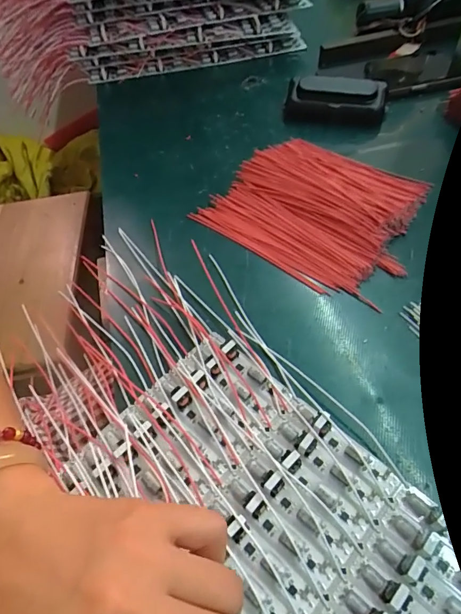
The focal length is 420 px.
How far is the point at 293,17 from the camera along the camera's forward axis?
549mm

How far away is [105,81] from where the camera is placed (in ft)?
1.807

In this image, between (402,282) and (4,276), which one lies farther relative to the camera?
(4,276)

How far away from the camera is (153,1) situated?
0.505m

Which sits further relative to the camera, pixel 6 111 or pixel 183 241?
pixel 6 111

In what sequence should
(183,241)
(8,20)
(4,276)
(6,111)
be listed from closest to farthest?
(183,241)
(8,20)
(4,276)
(6,111)

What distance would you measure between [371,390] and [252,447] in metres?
0.087

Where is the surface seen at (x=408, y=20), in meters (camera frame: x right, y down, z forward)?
(0.223, -0.360, 0.522)

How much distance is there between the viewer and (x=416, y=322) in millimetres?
298

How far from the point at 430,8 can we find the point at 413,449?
549 millimetres

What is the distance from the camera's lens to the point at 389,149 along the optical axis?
1.547ft

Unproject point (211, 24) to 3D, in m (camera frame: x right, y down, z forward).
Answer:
(-0.024, -0.359, 0.529)

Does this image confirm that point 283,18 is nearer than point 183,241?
No

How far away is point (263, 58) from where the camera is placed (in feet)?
1.831

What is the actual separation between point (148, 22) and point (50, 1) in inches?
4.64

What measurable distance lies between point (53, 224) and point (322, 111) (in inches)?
20.08

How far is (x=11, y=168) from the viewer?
133.8cm

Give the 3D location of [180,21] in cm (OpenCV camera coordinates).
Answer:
(-6.3, -36.2, 52.8)

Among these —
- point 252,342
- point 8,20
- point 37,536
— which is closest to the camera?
point 37,536

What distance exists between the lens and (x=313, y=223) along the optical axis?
35.0 centimetres

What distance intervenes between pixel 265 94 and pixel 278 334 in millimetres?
349

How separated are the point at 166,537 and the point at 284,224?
0.843 feet

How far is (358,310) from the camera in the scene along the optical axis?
0.308m
